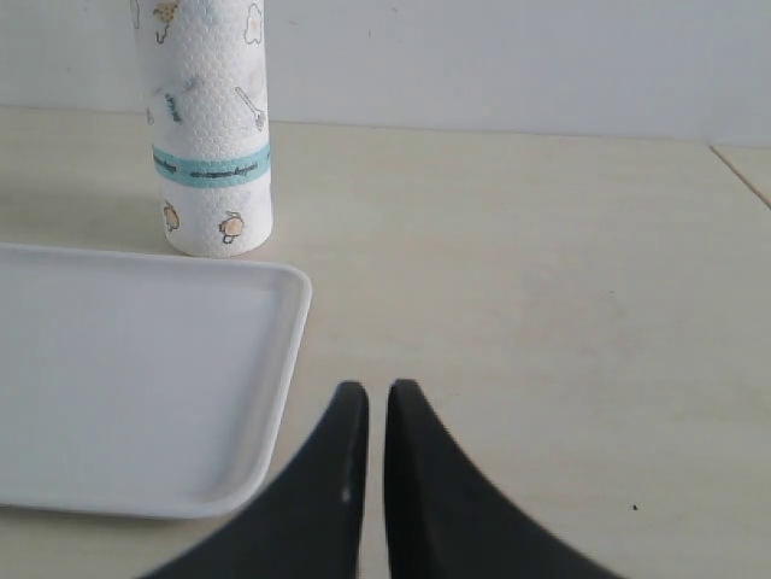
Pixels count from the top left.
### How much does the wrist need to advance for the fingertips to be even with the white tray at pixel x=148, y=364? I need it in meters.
0.212

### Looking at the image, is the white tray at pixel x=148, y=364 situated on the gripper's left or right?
left

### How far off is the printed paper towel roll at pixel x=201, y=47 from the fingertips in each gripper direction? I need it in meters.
0.107 to the left; 0.068 up; 0.286 forward

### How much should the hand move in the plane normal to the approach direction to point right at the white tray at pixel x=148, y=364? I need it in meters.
0.137 to the left; 0.108 down

